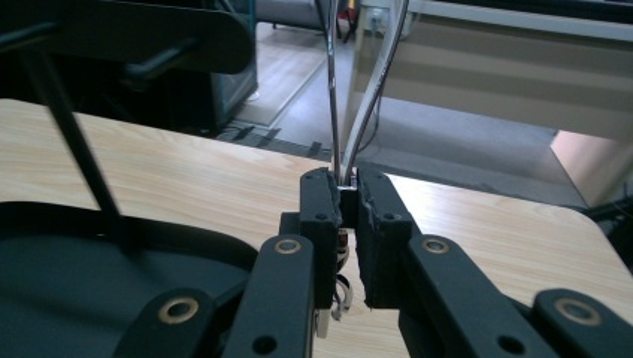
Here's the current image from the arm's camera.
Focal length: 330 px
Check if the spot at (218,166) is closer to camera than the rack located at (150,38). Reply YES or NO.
NO

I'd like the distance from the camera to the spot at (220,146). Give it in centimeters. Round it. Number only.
41

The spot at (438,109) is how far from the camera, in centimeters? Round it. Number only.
214

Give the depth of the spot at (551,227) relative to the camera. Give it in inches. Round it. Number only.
13

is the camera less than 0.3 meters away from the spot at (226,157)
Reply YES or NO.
NO

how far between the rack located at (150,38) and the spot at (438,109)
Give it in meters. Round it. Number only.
2.22

